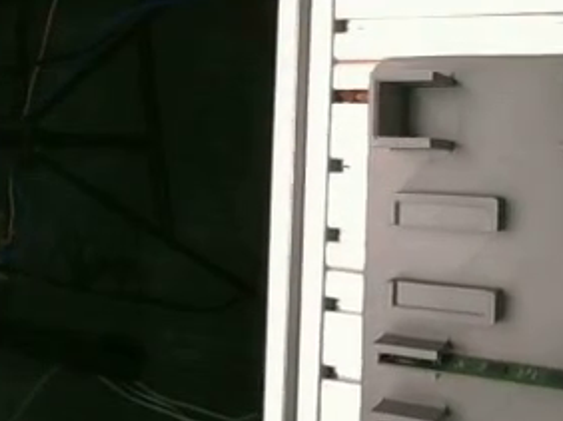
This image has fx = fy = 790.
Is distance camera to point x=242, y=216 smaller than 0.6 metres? nope
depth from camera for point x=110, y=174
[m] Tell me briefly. 1.35 metres.
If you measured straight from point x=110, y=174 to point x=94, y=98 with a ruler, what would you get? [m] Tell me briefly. 0.13 metres
